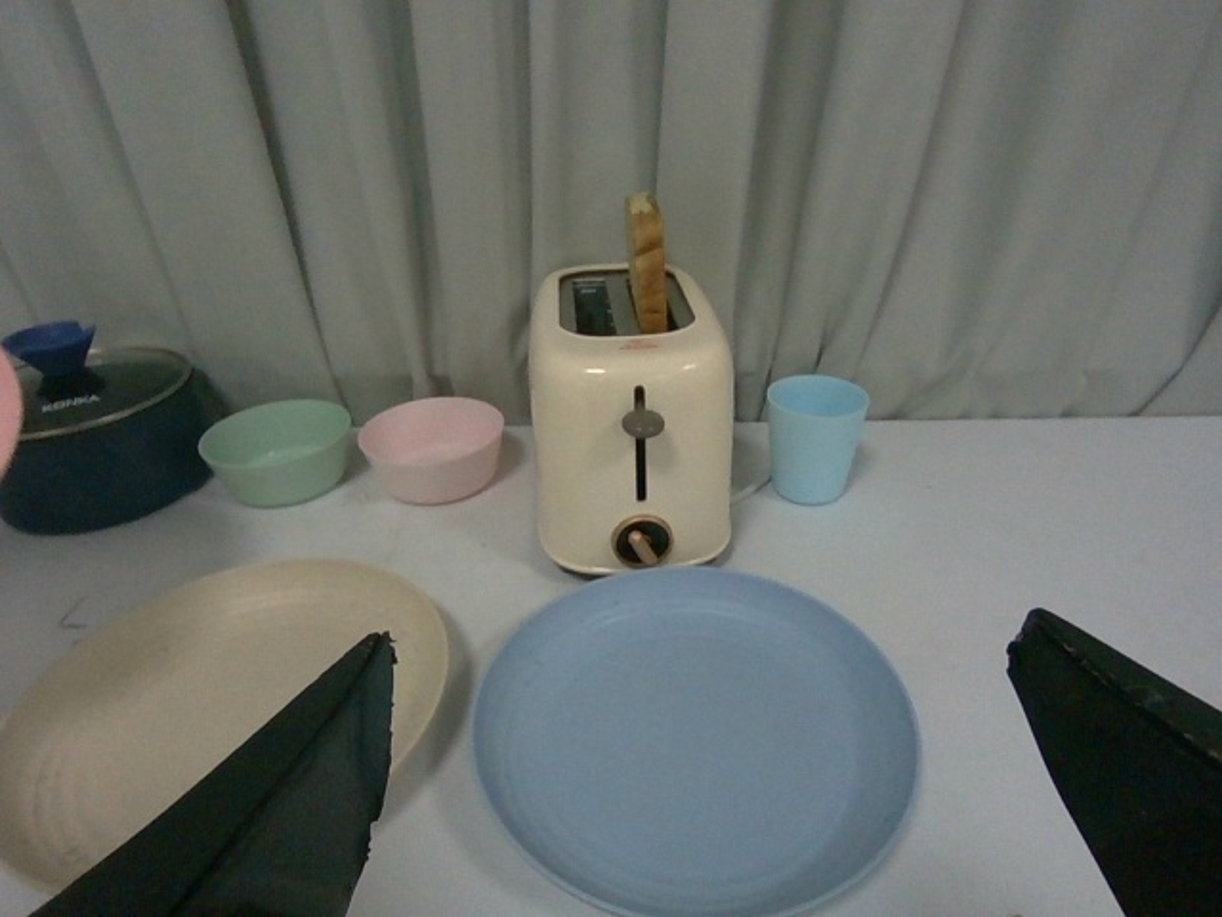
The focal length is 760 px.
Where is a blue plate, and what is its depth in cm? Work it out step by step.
Pixel: (697, 746)
Edge pixels: (474, 742), (917, 742)
Apparent span = 917 - 474 = 443 px
Actual span ≈ 22.2 cm
Depth = focal length × actual span / apparent span = 760 × 22.2 / 443 = 38.1 cm
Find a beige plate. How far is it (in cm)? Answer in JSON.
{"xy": [121, 726], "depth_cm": 41.5}
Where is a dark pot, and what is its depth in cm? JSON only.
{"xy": [111, 428], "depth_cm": 56.8}
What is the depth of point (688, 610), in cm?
48.3
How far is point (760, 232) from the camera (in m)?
0.630
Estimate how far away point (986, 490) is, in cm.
62.5
